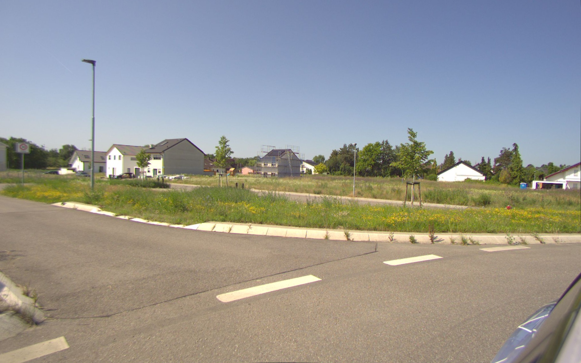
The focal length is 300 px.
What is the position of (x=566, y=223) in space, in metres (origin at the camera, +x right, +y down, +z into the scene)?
(8.19, 1.27, 8.78)

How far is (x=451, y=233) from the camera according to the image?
24.7ft

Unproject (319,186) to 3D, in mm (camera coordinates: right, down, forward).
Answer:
(3833, 945, 35345)

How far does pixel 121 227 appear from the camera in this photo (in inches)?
316

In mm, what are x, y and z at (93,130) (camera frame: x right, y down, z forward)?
(-9589, -2266, 14946)

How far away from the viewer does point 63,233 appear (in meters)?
7.05

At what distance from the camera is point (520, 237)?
298 inches

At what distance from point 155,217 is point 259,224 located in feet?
12.0

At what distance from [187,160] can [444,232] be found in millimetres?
64817

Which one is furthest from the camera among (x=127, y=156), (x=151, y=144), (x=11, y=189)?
(x=127, y=156)

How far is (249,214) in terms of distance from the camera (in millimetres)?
8821

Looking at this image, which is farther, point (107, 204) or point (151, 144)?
point (151, 144)

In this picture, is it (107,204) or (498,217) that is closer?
(498,217)

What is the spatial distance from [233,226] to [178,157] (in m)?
61.6

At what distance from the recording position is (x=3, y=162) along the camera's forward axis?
65552 mm

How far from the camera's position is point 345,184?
3327cm

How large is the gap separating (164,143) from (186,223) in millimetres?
63856

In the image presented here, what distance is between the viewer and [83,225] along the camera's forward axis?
26.8 ft

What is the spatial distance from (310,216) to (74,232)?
594cm

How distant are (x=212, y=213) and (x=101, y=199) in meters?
6.05

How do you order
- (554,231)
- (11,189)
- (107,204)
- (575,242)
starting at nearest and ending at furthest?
(575,242)
(554,231)
(107,204)
(11,189)

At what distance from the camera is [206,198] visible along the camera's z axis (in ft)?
34.6

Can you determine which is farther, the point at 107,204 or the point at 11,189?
the point at 11,189
